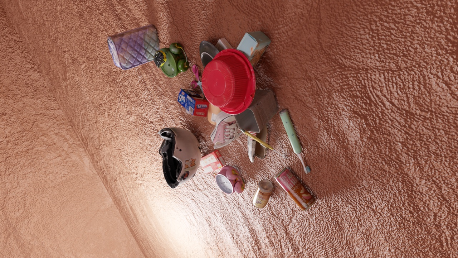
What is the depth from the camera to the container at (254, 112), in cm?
101.6
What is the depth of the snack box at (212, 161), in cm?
142.8
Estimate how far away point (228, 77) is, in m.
0.915
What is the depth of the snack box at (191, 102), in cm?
122.4
